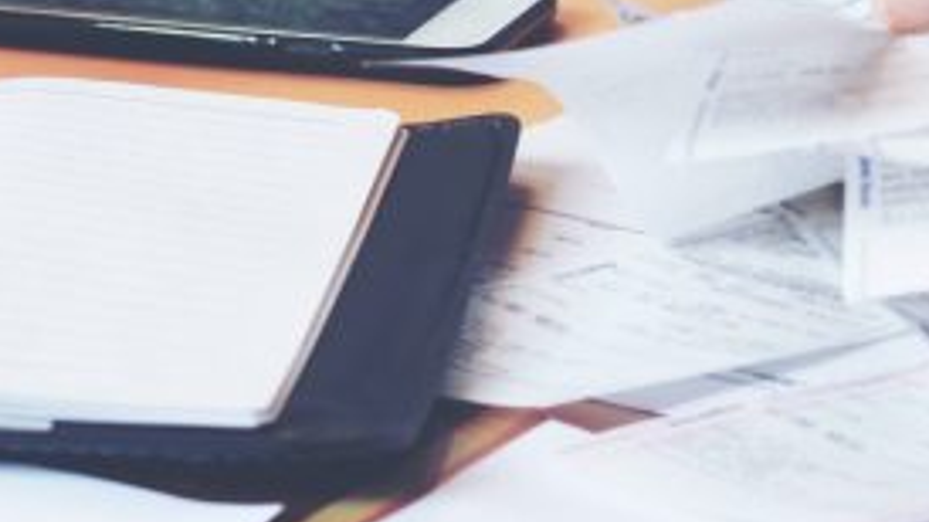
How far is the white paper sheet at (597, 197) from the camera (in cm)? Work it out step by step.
Edge pixels: (528, 129), (687, 234)
Real size: about 5.2 cm
Size in the image = sqrt((687 - 528)^2 + (234 - 129)^2) = 191 px
Focal length: about 2170 px
Distance from the camera = focal length * real size / size in the image = 2170 * 5.2 / 191 = 59.1 cm
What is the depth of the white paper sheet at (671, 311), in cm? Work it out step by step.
Edge pixels: (461, 349), (896, 326)
Real size: about 10.1 cm
Size in the image = sqrt((896 - 461)^2 + (349 - 326)^2) = 436 px
Distance from the camera = focal length * real size / size in the image = 2170 * 10.1 / 436 = 50.3 cm
